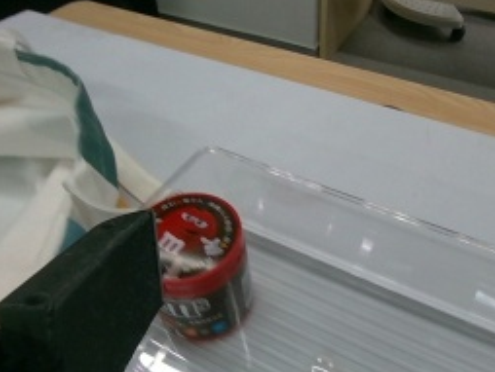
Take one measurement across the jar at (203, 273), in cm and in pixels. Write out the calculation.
True size ≈ 9.0 cm
Edges: (196, 193), (210, 337)
Size in pixels = √((210 − 196)² + (337 − 193)²) = 145 px
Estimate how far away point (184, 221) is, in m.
0.242
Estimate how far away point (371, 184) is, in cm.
37.8
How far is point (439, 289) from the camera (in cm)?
30.8
